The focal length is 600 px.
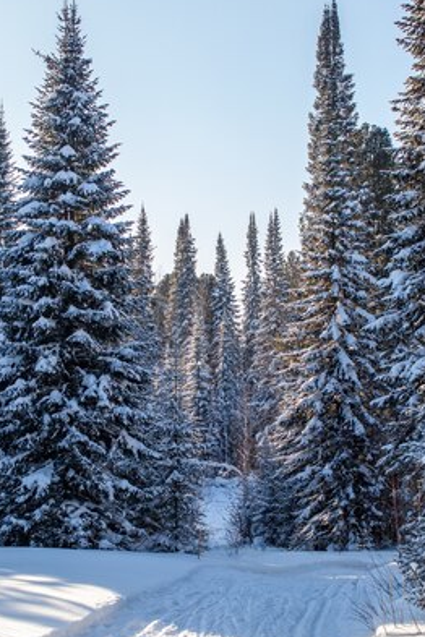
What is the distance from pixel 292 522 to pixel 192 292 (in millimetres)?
44448

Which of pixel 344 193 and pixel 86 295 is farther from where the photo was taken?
pixel 344 193

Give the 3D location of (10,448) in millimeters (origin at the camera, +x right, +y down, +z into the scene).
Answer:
(-5507, 3537, 15953)

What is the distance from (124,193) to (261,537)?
57.3ft

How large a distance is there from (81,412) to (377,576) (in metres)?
8.05

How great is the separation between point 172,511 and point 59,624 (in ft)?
50.2

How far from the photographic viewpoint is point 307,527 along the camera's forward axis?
2011 centimetres

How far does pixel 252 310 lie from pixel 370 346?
40.7 meters

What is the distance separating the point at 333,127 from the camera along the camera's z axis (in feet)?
76.4

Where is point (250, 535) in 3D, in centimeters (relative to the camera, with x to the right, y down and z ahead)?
(179, 1015, 2718)

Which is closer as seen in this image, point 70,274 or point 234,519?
point 70,274

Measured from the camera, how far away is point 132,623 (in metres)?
7.47

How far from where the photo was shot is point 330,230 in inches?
873

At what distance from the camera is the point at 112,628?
7.16m

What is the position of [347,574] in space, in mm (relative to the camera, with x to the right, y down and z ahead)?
(3285, 6201, 14037)

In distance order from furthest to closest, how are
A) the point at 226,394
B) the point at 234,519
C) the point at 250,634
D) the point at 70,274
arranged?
the point at 226,394, the point at 234,519, the point at 70,274, the point at 250,634

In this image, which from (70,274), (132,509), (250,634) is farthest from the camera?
(132,509)

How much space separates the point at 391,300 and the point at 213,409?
34.3m

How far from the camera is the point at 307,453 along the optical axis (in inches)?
819

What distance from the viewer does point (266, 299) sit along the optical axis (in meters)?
49.3

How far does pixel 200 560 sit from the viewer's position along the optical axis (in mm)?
14473

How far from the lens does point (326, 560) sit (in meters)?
15.3

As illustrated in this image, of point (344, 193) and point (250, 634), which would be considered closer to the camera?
point (250, 634)
